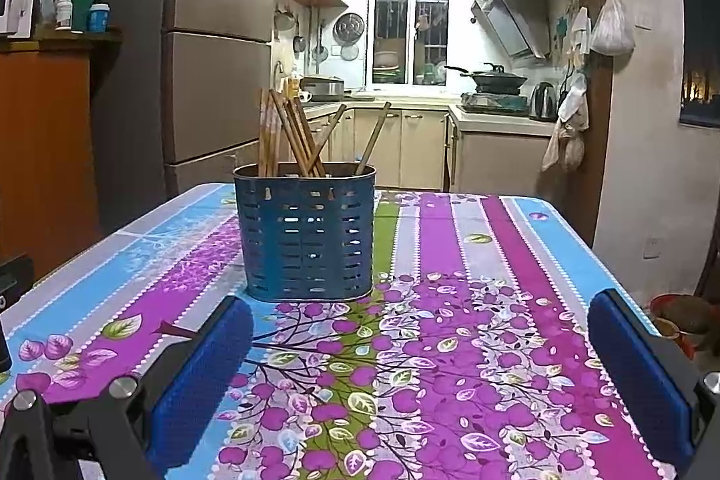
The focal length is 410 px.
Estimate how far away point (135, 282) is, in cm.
41.7
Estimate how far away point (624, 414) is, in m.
0.27
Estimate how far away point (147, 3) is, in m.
0.85
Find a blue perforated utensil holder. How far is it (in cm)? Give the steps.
Location: (305, 231)
Endpoints: (240, 233), (373, 231)
Size in the image = √((373 − 240)² + (233 − 231)²) = 133 px
Real size ≈ 14.5 cm
Depth = focal length × real size ÷ size in the image = 410 × 14.5 ÷ 133 = 44.7 cm
